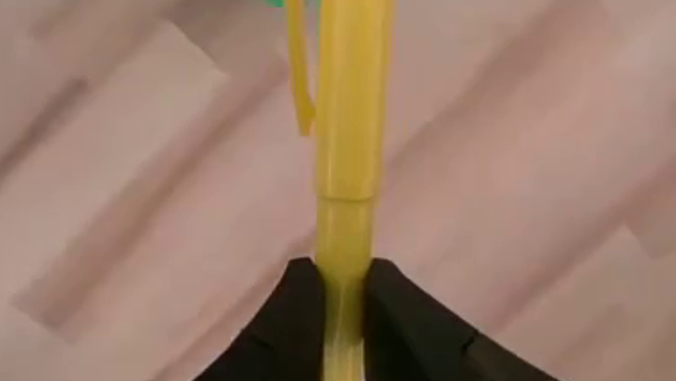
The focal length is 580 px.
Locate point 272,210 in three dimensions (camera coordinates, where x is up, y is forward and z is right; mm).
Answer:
(-11, 321, -37)

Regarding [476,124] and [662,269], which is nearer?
[476,124]

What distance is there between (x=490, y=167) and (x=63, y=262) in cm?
24.5

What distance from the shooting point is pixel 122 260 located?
313mm

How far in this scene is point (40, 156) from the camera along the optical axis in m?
0.283

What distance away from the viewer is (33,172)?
286mm

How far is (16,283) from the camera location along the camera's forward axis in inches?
12.01

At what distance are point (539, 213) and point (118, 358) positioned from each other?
0.266 meters

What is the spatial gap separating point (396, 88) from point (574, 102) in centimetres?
10.5

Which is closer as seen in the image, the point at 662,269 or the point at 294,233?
the point at 294,233

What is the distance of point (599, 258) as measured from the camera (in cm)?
37.9

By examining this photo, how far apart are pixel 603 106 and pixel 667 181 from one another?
0.236ft

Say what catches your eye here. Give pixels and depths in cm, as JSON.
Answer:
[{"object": "yellow marker", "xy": [353, 77], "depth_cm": 9.2}]

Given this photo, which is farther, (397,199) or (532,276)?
(532,276)

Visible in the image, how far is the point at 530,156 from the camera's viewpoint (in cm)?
34.1

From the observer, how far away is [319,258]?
0.332 feet

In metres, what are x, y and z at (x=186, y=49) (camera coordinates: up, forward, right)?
(0.069, 0.280, -0.075)

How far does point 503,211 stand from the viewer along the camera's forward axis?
1.153 ft
